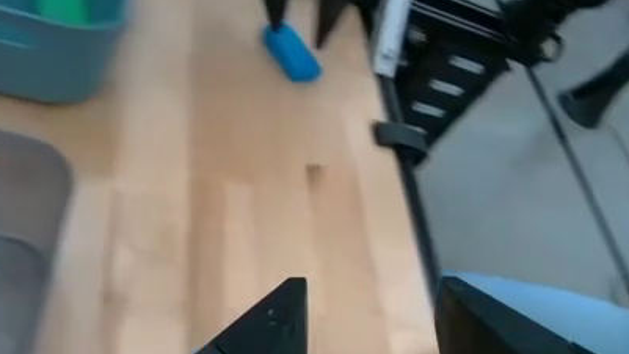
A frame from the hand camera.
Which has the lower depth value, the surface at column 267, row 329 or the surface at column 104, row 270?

The surface at column 267, row 329.

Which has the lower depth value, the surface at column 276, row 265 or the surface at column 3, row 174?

The surface at column 3, row 174.

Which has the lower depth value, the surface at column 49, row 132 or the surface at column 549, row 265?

The surface at column 49, row 132.

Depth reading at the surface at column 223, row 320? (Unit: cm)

30.7 centimeters.

